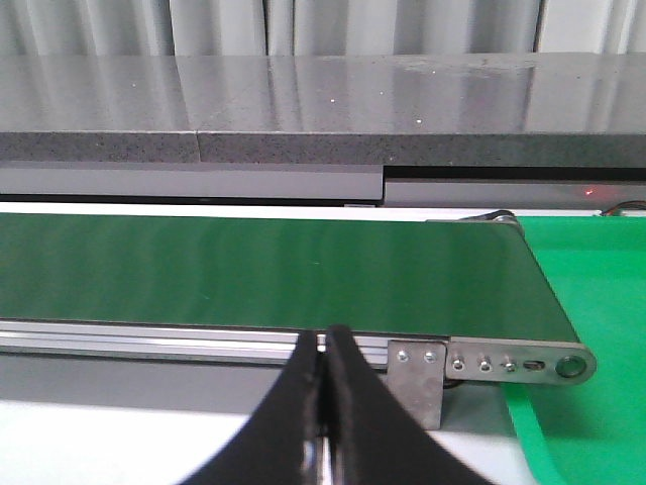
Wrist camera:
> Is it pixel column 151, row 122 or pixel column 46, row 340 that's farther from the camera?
pixel column 151, row 122
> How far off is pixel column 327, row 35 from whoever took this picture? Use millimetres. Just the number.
1160
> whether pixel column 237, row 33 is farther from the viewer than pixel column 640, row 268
Yes
